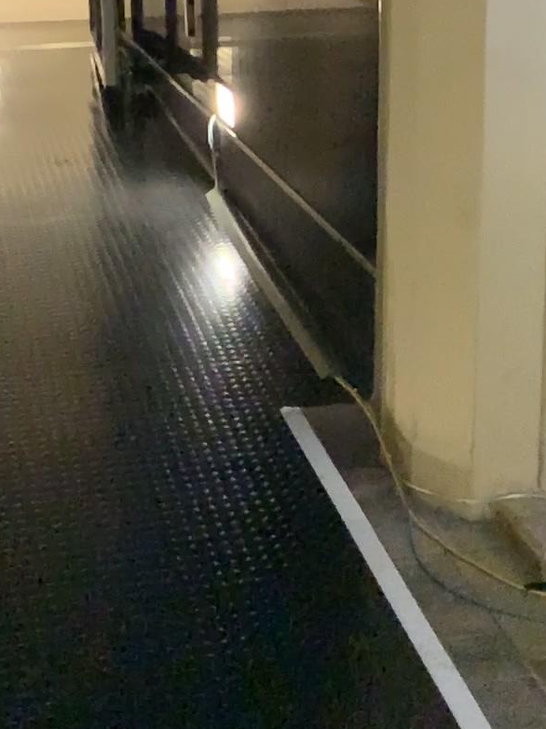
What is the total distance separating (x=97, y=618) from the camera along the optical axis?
2787 mm

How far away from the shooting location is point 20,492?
319 centimetres

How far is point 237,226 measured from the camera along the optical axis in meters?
4.67

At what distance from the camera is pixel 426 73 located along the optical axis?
3085mm

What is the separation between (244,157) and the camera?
4771 millimetres

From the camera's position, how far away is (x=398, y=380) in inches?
136

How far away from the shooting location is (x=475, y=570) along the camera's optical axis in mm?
3204

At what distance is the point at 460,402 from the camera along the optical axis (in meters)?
3.30

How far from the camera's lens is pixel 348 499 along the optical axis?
10.5ft

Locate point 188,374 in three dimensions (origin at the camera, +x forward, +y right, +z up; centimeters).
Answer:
(373, -21, -2)
